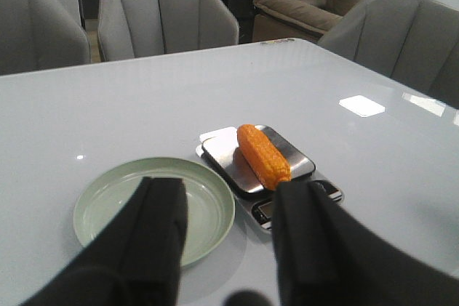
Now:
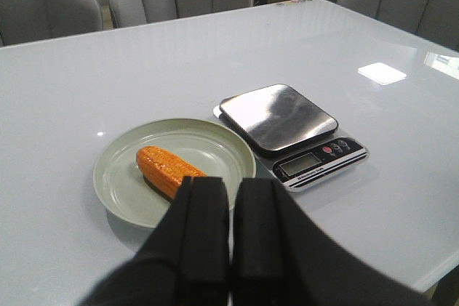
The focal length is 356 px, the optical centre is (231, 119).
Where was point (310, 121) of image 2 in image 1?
[288, 163]
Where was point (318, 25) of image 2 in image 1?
[299, 65]
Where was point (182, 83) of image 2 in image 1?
[166, 119]
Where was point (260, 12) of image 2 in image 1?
[245, 51]
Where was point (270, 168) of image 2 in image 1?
[249, 210]
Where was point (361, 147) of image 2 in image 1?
[336, 189]
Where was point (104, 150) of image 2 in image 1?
[85, 189]
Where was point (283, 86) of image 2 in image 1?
[263, 127]
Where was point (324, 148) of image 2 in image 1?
hidden
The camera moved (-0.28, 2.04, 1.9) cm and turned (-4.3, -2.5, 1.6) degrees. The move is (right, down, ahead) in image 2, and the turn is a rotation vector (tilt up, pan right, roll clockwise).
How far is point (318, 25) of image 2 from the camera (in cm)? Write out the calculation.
Match in image 1: (299, 65)
Lens distortion: small
Corrected for the turn = (299, 65) rotated by (4.3, 2.5, -1.6) degrees = (314, 34)
Shift in y = 34 - 25 = 9 px, too small to triangulate
Estimated depth ≈ 94.2 cm
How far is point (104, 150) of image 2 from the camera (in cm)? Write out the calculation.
Match in image 1: (85, 189)
Lens distortion: small
Corrected for the turn = (85, 189) rotated by (4.3, 2.5, -1.6) degrees = (106, 164)
Shift in y = 164 - 150 = 14 px
Pixels from centre = 164 - 119 = 45 px
Depth = (focal length * move down - pixels from centre * move ahead) / shift = (356 * 2.04 - 45 * 1.9) / 14 = (726.24 - 85.5) / 14 = 640.74 / 14 = 45.8 cm
